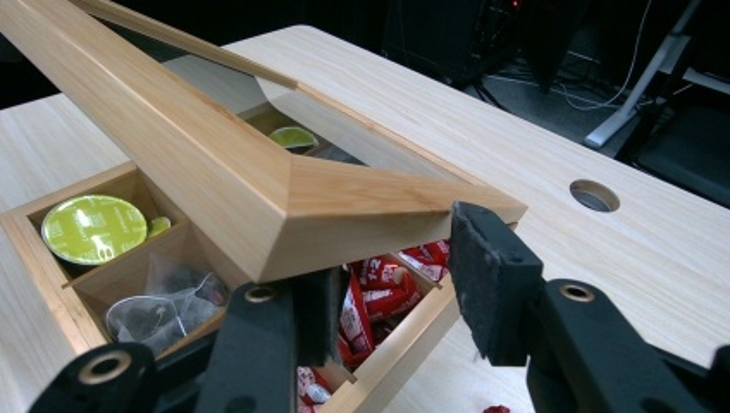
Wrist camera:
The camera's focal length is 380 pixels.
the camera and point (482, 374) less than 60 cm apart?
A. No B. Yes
B
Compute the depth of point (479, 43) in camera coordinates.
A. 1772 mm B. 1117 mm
A
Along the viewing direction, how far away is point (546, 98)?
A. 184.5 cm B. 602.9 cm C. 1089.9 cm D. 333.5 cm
A
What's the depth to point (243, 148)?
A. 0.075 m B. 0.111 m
A
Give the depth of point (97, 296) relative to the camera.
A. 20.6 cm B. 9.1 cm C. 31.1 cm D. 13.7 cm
A
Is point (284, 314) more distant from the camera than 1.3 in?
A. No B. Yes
B
